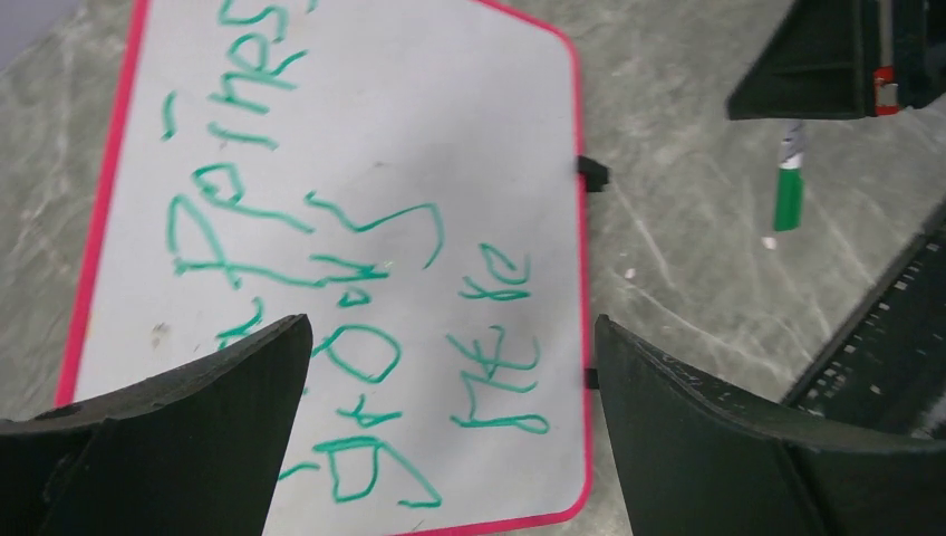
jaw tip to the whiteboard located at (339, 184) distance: 14.8 cm
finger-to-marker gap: 24.4 cm
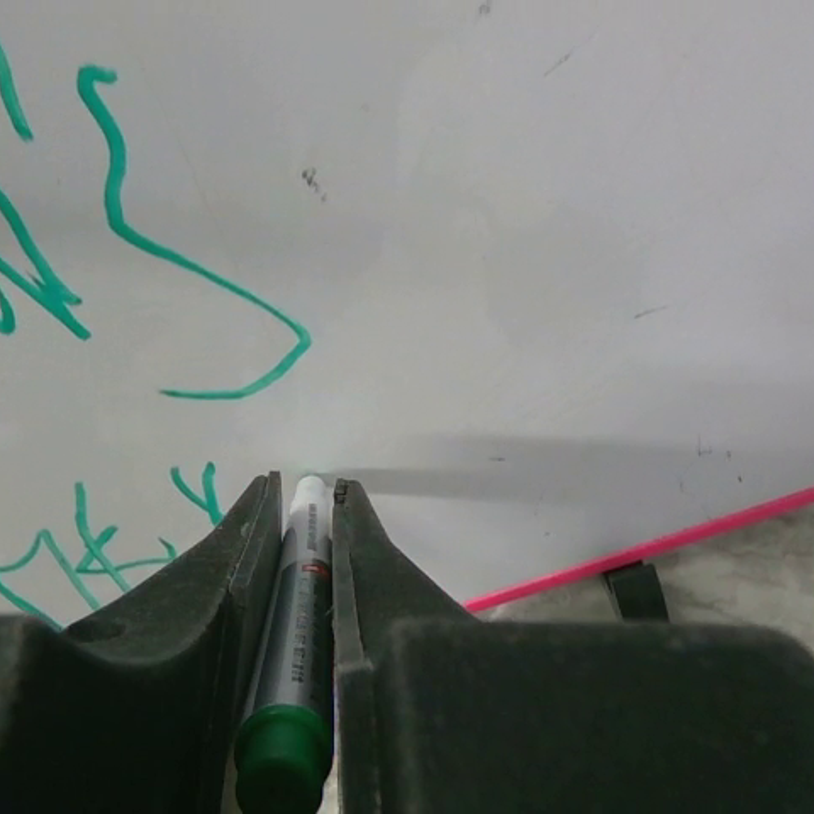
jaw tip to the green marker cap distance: 7.5 cm
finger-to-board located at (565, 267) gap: 7.6 cm
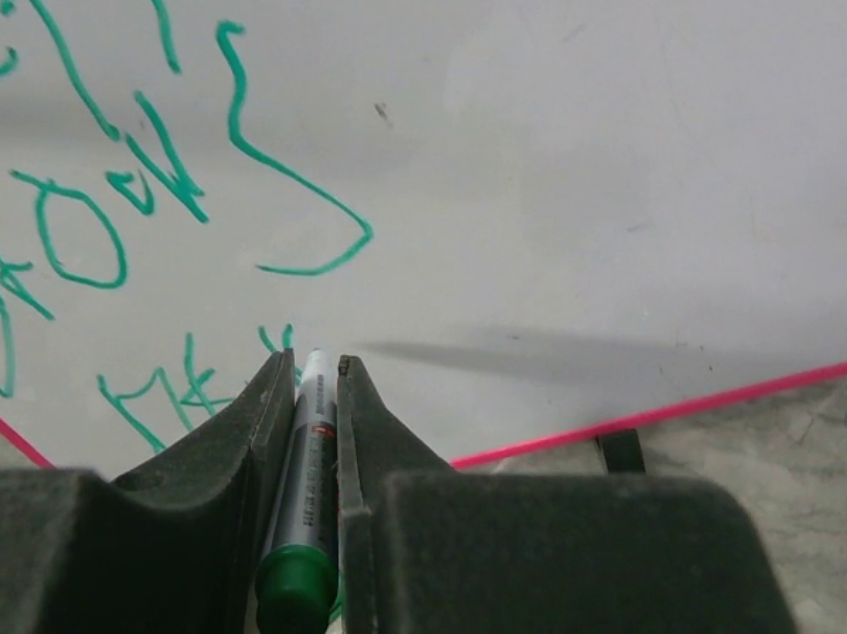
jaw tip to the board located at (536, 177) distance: 8.4 cm
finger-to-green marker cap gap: 7.5 cm
